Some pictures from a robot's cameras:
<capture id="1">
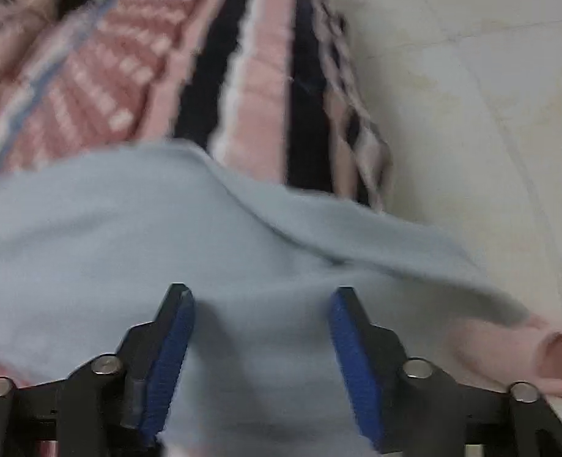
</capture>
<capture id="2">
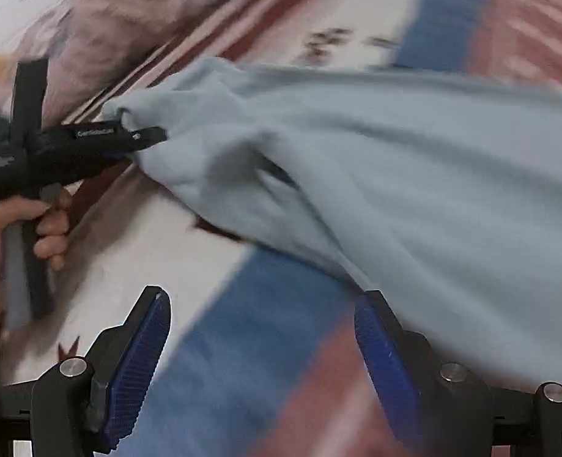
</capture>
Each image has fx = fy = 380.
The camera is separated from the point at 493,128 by 19.6 centimeters.
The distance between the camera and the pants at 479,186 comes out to 17.3 centimeters.
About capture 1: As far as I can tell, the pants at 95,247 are 18.8 centimeters from the camera.
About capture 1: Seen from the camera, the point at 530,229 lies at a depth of 58.4 centimeters.
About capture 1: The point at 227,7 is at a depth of 32.5 centimeters.
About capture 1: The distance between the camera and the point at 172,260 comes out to 16.9 centimeters.
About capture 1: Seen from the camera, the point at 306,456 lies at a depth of 11.5 centimeters.
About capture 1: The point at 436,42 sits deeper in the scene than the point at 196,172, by 73.0 centimeters.
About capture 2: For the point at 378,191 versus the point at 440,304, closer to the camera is the point at 440,304.
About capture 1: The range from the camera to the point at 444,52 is 89.2 centimeters.
